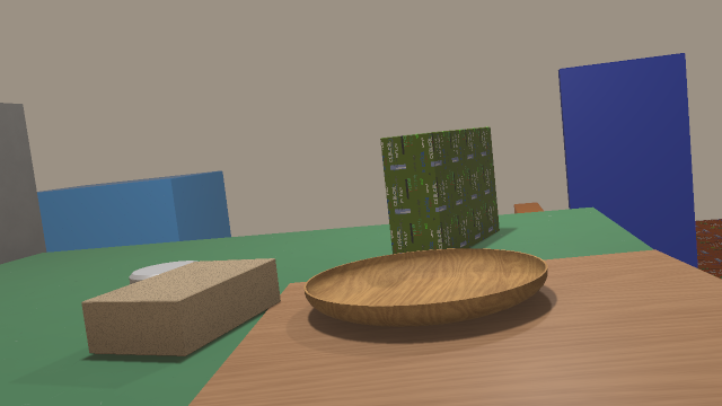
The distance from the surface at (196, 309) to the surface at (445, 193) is 0.368 metres.
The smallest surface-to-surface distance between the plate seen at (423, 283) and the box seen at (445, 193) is 0.071 metres.
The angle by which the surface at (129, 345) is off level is 90°.
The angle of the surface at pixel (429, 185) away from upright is 0°.
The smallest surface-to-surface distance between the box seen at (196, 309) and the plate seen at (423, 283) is 0.046 metres.
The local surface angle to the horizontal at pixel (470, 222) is 90°.
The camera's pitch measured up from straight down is 85°.
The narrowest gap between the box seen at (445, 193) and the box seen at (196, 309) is 0.199 metres.
